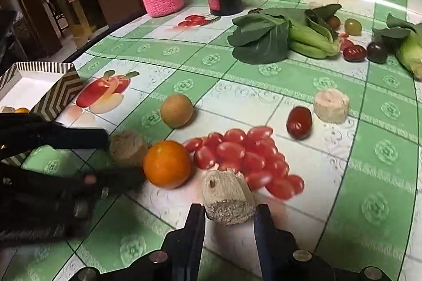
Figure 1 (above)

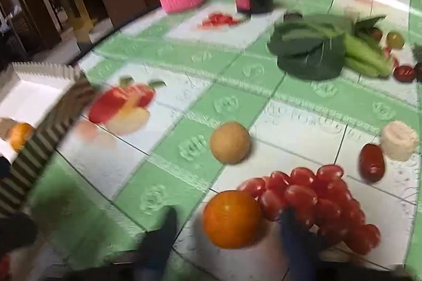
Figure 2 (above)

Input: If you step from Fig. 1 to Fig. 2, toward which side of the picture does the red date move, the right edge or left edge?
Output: right edge
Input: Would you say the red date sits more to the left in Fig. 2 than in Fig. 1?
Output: no
